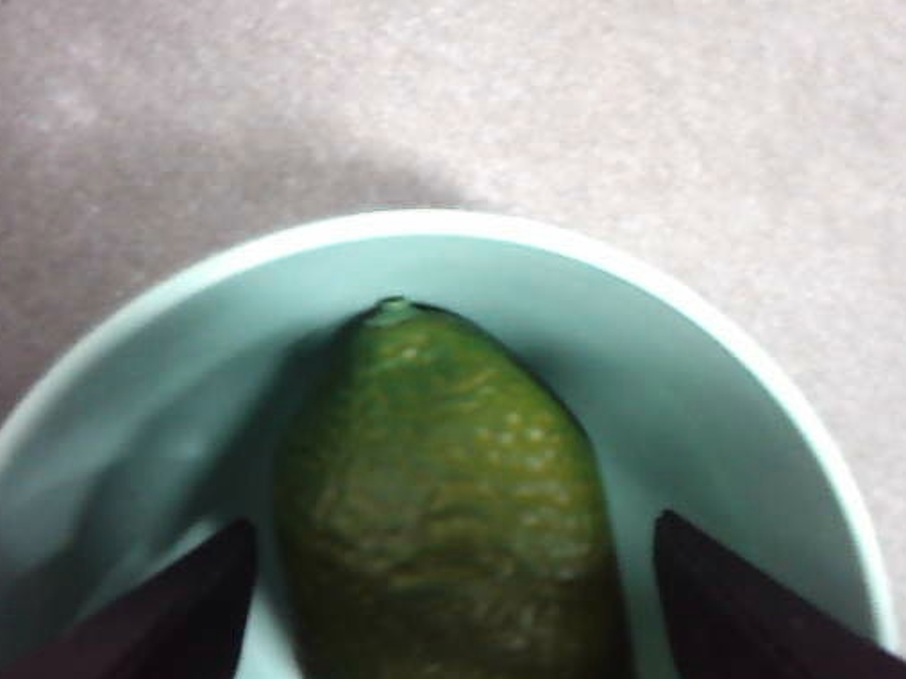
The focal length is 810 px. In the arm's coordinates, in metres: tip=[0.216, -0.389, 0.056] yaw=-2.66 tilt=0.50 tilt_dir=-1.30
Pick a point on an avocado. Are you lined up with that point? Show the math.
Avocado: pixel (451, 531)
Spot straight below the gripper: (464, 539)
Offset right in the picture: about -0.004 m
Offset up in the picture: about 0.003 m
Picture right, in the arm's axes = (cos(yaw), sin(yaw)) = (cos(-2.66), sin(-2.66)) = (-0.886, -0.463)
Picture up, in the arm's axes = (-sin(yaw), cos(yaw)) = (0.463, -0.886)
Move = offset right * picture right + offset up * picture up = -0.004 * (-0.886, -0.463) + 0.003 * (0.463, -0.886) = (0.005, -0.001) m
Goal = tip + move = (0.216, -0.389) + (0.005, -0.001) = (0.221, -0.390) m
Length of the move = sqrt(0.005^2 + (-0.001)^2) = 0.005 m
Lined up (within 0.02 m)? 0.005 < 0.02, so yes
